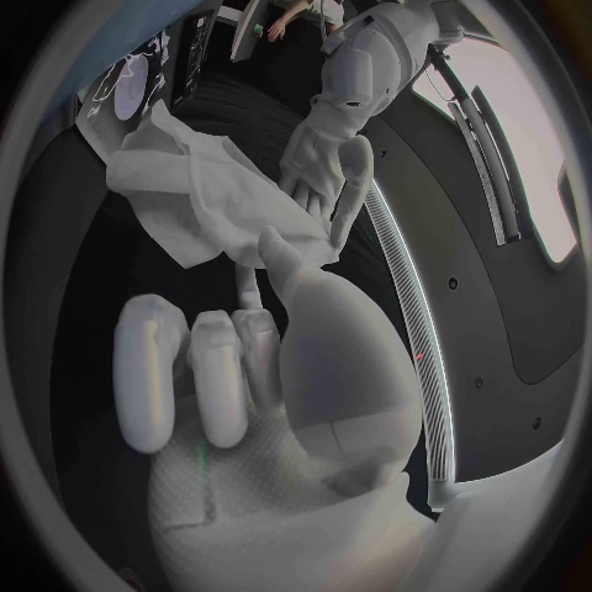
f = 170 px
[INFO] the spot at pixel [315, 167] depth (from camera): 17.6 centimetres.
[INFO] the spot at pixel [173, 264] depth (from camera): 41.9 centimetres.
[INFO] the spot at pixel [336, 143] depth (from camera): 16.0 centimetres.
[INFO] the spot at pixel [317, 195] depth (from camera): 19.1 centimetres.
